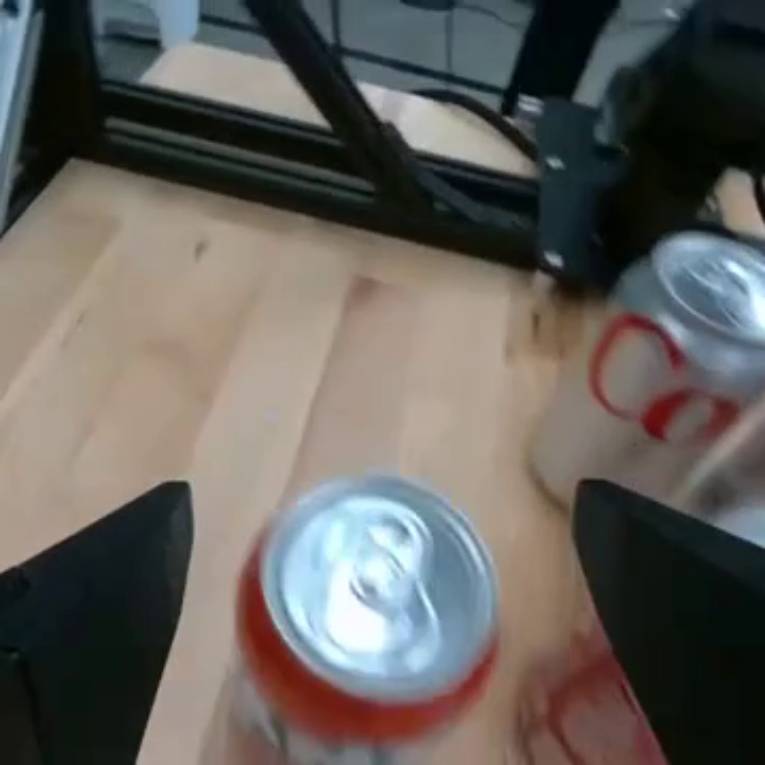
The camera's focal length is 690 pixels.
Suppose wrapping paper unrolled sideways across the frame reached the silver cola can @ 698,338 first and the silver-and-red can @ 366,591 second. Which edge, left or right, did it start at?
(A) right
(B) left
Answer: A
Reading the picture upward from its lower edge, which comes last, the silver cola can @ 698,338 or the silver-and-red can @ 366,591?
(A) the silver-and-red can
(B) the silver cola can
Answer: B
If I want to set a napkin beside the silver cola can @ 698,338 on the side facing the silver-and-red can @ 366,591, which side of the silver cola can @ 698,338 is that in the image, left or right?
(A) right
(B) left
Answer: B
